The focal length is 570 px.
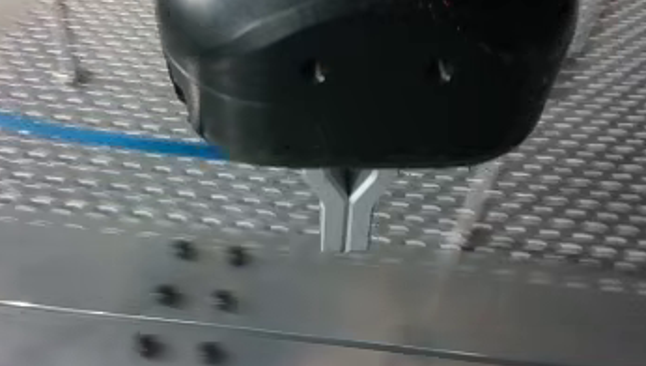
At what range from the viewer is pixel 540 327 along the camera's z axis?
29.5cm

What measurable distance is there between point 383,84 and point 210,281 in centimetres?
23.5

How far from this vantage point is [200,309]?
28.4 centimetres

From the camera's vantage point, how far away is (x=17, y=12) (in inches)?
19.16

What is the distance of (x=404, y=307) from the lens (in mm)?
297

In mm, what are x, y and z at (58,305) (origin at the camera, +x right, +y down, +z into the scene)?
(-132, 61, 278)

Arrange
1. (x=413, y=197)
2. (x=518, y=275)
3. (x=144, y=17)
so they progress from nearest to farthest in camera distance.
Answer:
(x=518, y=275)
(x=413, y=197)
(x=144, y=17)

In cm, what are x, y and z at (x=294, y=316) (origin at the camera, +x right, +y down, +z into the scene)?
(-1.5, 6.8, 28.6)

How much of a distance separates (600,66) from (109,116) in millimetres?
396

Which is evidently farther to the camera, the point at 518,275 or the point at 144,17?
the point at 144,17

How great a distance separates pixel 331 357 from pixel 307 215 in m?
0.095

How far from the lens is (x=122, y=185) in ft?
1.130

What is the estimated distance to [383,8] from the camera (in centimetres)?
7.2

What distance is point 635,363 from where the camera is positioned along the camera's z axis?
11.20 inches

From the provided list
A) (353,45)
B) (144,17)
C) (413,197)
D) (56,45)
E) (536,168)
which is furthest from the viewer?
(144,17)

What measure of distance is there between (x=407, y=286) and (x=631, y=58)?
335 millimetres

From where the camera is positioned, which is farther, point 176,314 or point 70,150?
point 70,150

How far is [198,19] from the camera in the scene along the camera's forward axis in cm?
7.8

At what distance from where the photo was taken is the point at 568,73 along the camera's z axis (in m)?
0.478

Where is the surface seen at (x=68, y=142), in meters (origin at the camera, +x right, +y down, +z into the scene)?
(-0.167, -0.026, 0.369)

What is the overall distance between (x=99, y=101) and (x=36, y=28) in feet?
0.398

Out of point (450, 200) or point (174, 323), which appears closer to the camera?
point (174, 323)

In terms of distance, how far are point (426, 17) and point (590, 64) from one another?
0.474 meters
